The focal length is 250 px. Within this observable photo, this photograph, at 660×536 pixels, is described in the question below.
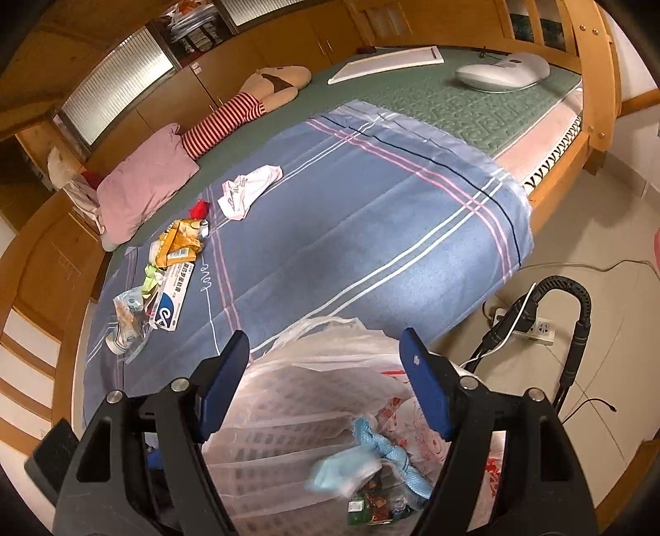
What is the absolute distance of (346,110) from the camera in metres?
0.577

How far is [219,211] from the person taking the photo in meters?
0.533

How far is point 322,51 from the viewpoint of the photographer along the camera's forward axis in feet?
3.873

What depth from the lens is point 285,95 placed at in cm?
93.1

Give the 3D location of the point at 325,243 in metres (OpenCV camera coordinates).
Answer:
(-0.002, -0.032, 0.335)

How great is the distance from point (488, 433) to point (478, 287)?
271 millimetres

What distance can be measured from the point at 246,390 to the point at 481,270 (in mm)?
294

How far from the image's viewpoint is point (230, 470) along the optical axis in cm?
19.3

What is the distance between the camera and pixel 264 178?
0.458 meters

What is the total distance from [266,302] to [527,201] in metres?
0.387

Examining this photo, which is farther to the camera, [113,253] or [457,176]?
[113,253]

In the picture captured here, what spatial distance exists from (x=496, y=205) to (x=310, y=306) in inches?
10.53

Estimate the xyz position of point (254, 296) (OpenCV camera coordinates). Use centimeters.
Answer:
(-9.8, 3.9, 33.2)

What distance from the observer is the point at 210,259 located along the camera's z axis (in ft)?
1.422

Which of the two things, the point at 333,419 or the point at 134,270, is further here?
the point at 134,270

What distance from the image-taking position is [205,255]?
45.3 cm

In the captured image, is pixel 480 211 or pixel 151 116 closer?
pixel 480 211
